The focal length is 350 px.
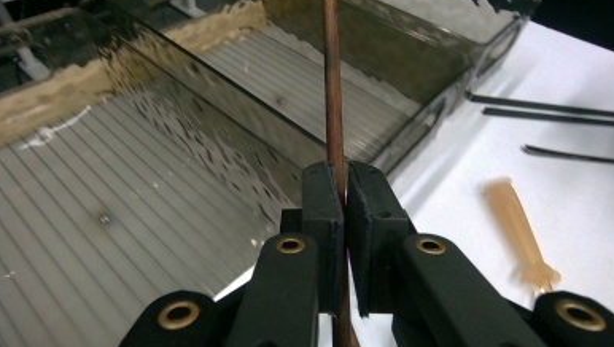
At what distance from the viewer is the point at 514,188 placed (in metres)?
0.28

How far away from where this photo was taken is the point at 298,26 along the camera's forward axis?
36.7 cm

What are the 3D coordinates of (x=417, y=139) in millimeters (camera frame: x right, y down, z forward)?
(83, -26, 259)

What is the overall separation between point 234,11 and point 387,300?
37.9 cm

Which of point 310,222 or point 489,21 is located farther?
point 489,21

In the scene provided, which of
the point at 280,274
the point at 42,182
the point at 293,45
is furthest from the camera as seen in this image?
the point at 293,45

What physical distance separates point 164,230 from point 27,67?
0.17 m

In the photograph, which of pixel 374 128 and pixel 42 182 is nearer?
pixel 42 182

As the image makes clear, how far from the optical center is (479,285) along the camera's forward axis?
0.06 meters

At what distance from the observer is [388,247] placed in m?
0.08

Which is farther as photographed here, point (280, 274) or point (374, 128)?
point (374, 128)

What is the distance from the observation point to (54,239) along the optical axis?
8.67 inches

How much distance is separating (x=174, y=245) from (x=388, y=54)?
9.54 inches

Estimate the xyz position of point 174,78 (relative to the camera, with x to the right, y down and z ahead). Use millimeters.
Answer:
(-84, -60, 217)

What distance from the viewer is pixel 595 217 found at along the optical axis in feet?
0.89

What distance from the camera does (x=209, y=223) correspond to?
0.24 metres

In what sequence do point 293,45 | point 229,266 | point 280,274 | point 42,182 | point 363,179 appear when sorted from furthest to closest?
point 293,45, point 42,182, point 229,266, point 363,179, point 280,274

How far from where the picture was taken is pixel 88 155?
10.41 inches

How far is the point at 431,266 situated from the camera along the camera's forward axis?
0.06 m

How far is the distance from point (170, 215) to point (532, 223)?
0.27 m

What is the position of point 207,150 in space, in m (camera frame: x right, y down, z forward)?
(-0.070, -0.016, 0.244)

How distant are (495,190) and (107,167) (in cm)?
29.5

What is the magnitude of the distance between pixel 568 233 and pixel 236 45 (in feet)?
1.17
